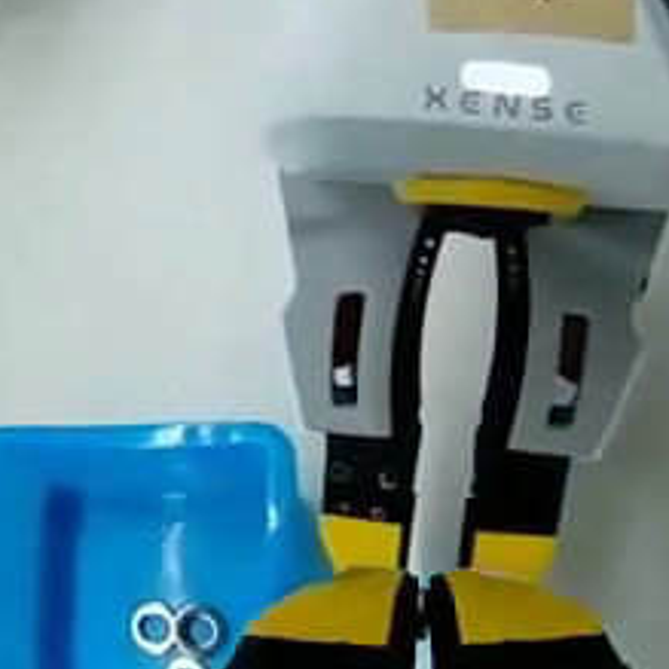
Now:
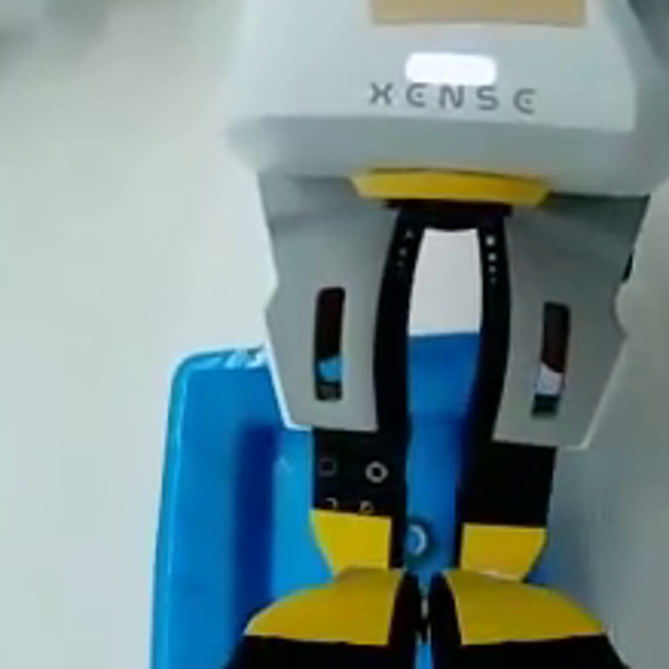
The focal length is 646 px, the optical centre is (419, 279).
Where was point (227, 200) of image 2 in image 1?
[63, 241]
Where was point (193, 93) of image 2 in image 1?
[49, 122]
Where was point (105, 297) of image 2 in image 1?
out of view
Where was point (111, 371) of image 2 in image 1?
out of view
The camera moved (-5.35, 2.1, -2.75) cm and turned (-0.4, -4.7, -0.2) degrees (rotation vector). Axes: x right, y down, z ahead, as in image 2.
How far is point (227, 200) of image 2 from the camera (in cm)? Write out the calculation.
Same point in image 1: (63, 241)
Lens distortion: too large to triangulate
Depth by eye ≈ 33.4 cm
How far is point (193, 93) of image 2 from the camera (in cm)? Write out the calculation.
Same point in image 1: (49, 122)
Lens distortion: too large to triangulate
Depth by eye ≈ 39.1 cm
